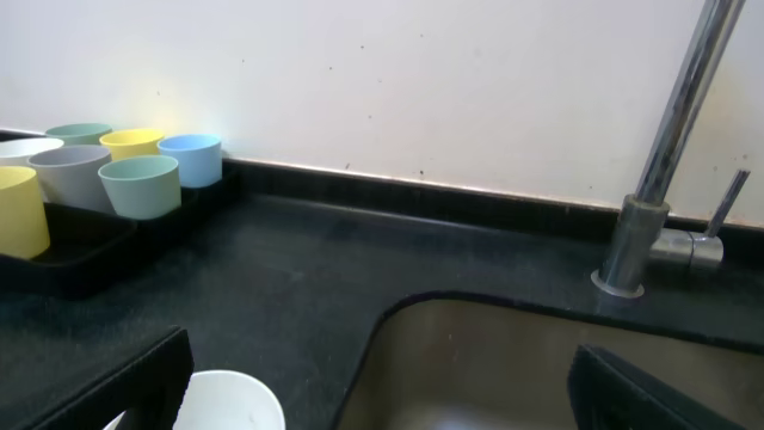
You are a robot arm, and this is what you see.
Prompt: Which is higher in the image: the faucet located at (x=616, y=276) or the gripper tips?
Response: The faucet located at (x=616, y=276) is higher in the image.

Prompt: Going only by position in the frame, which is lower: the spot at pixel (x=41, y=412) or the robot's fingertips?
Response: In the frame, the spot at pixel (x=41, y=412) appears lower than the robot's fingertips.

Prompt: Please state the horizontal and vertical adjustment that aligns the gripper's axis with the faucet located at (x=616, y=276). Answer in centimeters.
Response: The in-plane displacement from the gripper axis to the faucet located at (x=616, y=276) amounts to 22.3 cm right and 15.0 cm down.

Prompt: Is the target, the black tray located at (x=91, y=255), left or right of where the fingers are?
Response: Pretty sure it's left.

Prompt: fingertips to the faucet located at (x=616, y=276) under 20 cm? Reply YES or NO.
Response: NO

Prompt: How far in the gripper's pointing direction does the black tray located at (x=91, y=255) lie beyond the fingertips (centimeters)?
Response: 21.6 cm ahead.

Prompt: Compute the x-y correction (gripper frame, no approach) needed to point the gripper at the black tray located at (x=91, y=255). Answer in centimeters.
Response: Move the gripper 26.3 cm left and 11.7 cm down.

